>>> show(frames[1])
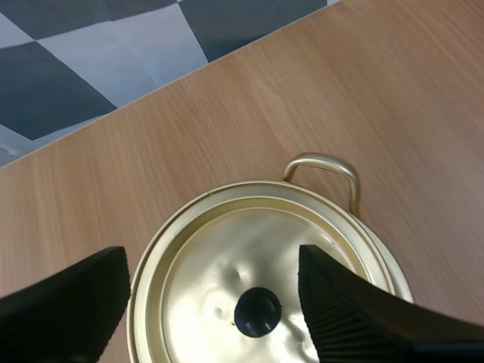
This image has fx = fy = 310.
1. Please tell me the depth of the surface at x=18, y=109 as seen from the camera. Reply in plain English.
The surface at x=18, y=109 sits about 16.3 in away.
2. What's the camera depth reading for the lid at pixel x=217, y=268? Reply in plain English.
Approximately 8.5 in.
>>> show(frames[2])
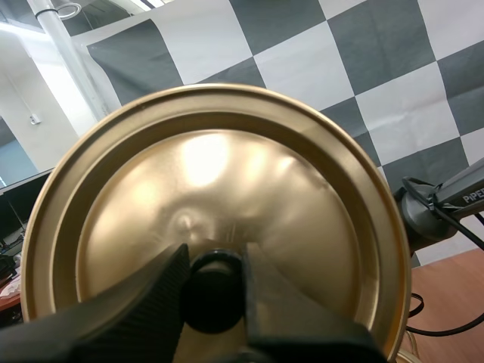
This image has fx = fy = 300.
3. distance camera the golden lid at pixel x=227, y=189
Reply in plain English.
5.7 in or so.
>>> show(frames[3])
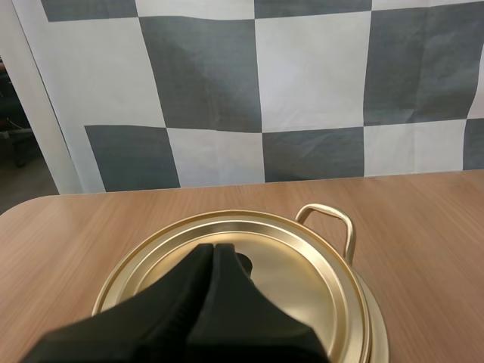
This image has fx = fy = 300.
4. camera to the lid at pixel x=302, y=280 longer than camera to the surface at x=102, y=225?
No
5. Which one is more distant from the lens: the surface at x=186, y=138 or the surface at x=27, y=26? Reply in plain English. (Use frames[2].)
That would be the surface at x=27, y=26.
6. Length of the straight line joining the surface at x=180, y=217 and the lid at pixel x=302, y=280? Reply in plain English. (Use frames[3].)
They're about 9.1 in apart.
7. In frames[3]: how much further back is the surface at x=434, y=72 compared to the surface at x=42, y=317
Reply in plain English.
5.5 in.
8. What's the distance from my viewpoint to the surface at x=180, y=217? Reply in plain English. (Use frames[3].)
15.8 in or so.
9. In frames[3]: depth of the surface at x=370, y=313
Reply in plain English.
Its depth is about 7.2 in.
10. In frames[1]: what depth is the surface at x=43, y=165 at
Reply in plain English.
Somewhere near 14.7 in.
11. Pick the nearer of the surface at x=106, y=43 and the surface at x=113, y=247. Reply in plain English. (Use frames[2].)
The surface at x=113, y=247 is nearer.
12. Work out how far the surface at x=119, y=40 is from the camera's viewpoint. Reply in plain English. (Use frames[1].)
Estimated at 13.2 in.
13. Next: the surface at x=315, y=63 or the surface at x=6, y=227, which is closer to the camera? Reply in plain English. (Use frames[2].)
The surface at x=315, y=63 is in front.
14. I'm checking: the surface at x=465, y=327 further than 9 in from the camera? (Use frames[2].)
Yes
